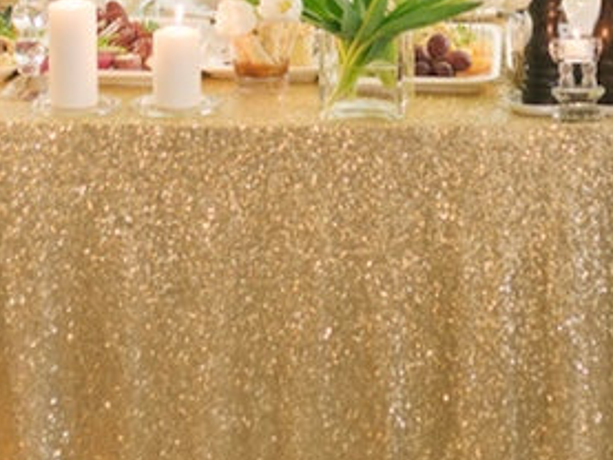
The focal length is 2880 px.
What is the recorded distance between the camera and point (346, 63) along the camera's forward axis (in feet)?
9.33

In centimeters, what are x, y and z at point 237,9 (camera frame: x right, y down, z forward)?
(-7, -23, 308)

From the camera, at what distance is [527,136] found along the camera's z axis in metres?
2.78

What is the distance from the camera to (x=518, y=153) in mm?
2774

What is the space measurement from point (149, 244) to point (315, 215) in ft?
0.54

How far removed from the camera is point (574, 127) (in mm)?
2790

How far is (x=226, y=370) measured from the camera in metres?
2.86

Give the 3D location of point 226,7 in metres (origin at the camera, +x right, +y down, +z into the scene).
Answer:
(-0.08, -0.24, 3.09)

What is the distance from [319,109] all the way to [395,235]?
158mm

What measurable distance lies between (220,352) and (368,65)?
0.32 meters

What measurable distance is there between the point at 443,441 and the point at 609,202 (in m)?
0.30

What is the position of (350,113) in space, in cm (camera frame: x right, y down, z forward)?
(4, -11, 283)

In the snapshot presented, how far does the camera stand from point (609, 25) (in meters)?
2.83

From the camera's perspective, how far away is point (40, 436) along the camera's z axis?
2.89m

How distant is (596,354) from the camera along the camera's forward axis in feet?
9.26

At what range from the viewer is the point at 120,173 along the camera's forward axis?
2808 mm

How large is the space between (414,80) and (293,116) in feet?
0.62

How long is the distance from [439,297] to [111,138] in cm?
35
